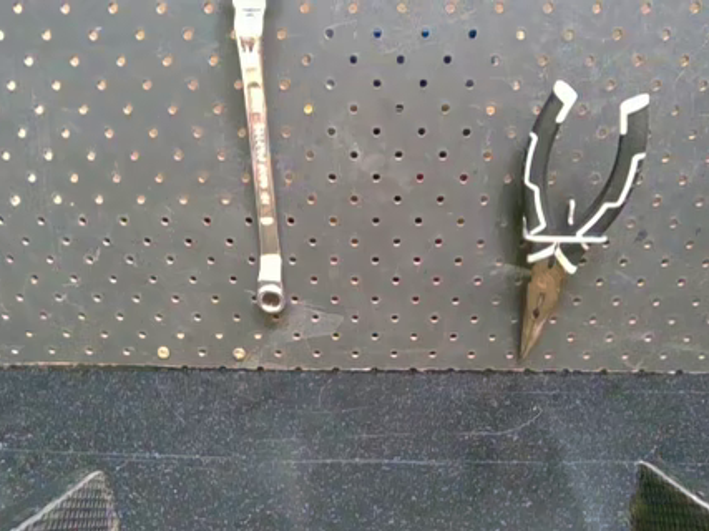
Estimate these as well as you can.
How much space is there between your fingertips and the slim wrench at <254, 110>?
The fingertips are 0.248 metres from the slim wrench at <254, 110>.

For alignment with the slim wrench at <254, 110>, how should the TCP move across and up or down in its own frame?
Aligning the claw with the slim wrench at <254, 110> in gripper coordinates takes 0.072 metres to the left and 0.036 metres up.

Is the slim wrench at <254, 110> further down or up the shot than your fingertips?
In the shot, the slim wrench at <254, 110> appears further up.

